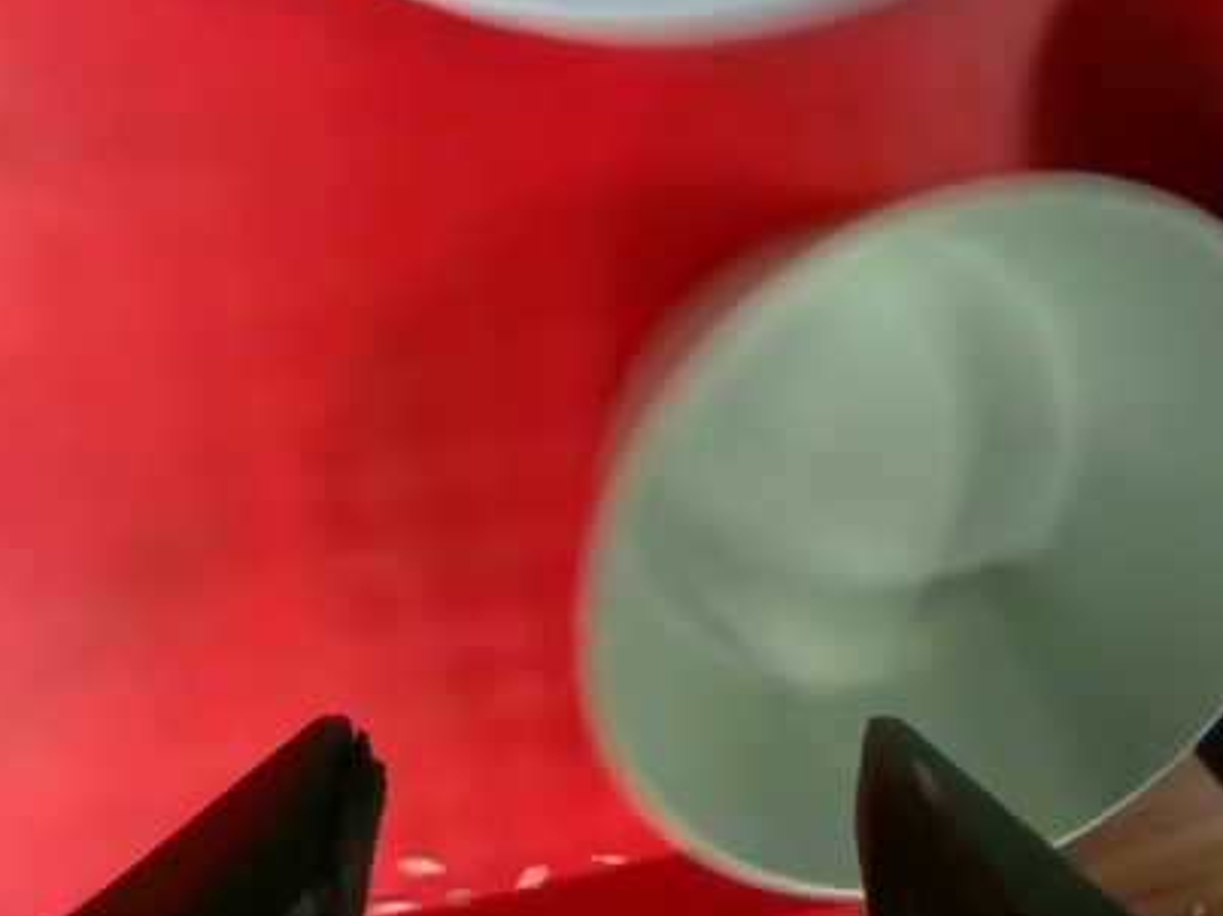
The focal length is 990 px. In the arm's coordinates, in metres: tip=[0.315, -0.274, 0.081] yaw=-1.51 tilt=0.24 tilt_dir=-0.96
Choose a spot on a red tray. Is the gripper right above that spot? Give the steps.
Red tray: pixel (174, 250)
Where the gripper would land: (515, 450)
Offset right in the picture ≈ -0.052 m
Offset up in the picture ≈ 0.037 m
Picture right, in the arm's axes = (cos(yaw), sin(yaw)) = (cos(-1.51), sin(-1.51)) = (0.061, -0.998)
Picture up, in the arm's axes = (-sin(yaw), cos(yaw)) = (0.998, 0.061)
Move = offset right × picture right + offset up × picture up = -0.052 × (0.061, -0.998) + 0.037 × (0.998, 0.061) = (0.034, 0.054) m
New position = tip + move = (0.315, -0.274) + (0.034, 0.054) = (0.349, -0.220) m
Length of the move = √(0.034² + 0.054²) = 0.064 m
Lined up (within 0.02 m)? 0.064 ≥ 0.02, so no
